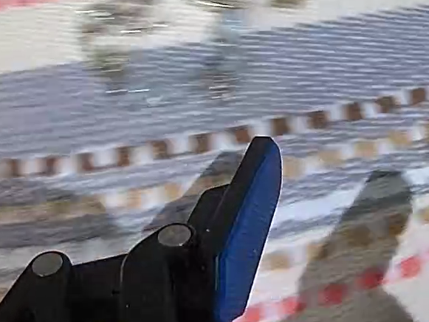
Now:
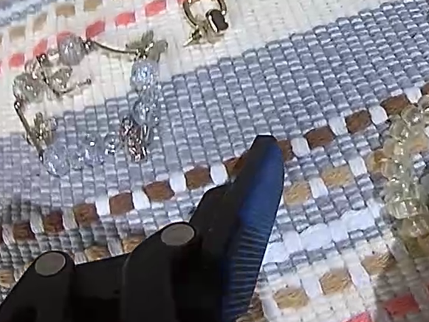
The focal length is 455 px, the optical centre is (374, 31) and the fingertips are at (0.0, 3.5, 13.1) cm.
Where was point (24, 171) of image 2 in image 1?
[89, 101]
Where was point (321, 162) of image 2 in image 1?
[386, 126]
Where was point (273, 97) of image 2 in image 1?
[346, 64]
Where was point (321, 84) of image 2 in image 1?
[386, 60]
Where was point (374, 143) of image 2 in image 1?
out of view
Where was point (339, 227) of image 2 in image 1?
[397, 183]
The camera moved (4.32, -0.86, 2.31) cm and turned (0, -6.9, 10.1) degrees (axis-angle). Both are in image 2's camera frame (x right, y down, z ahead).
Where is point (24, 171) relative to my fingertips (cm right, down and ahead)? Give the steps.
Match in image 1: (89, 101)
Lens distortion: too large to triangulate
Depth ≈ 11.2 cm
Right of the camera ≈ -11.6 cm
Down from the camera ≈ 4.7 cm
Offset = (right, down, depth) - fingertips = (-11.6, 4.7, 11.2) - (0.0, 3.5, 13.1) = (-11.6, 1.2, -1.9) cm
Between the fingers? no
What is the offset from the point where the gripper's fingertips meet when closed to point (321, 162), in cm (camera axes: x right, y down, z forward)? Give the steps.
Match in image 1: (386, 126)
Lens distortion: small
With the camera's turn undone = (386, 126) rotated by (0, 6.9, -10.1) degrees = (458, 119)
Shift in x = 458 - 321 = 137 px
Pixels from centre = 458 - 374 = 84 px
Depth = (focal length · move right - pixels from centre · move ahead) / shift = (455 · 4.32 - 84 · 2.31) / 137 = (1965.6 - 194.04) / 137 = 1771.56 / 137 = 12.9 cm
Right of the camera ≈ -1.6 cm
Down from the camera ≈ 3.9 cm
Offset = (right, down, depth) - fingertips = (-1.6, 3.9, 12.9) - (0.0, 3.5, 13.1) = (-1.6, 0.4, -0.2) cm
Between the fingers? yes
